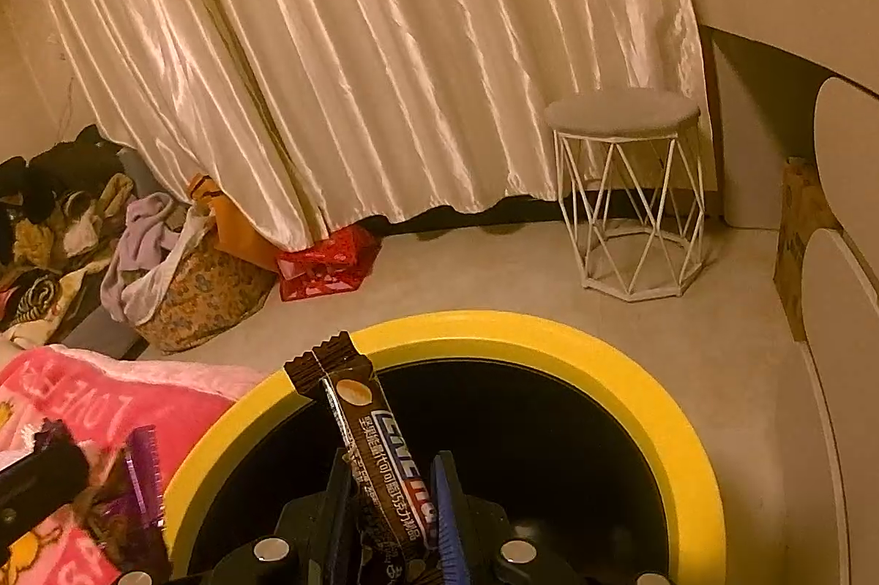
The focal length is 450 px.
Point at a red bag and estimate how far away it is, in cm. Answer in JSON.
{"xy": [337, 264], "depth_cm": 147.1}
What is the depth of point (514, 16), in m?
0.85
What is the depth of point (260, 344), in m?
1.41
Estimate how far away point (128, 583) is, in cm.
6.1
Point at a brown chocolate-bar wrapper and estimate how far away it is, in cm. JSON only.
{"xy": [398, 525], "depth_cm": 10.3}
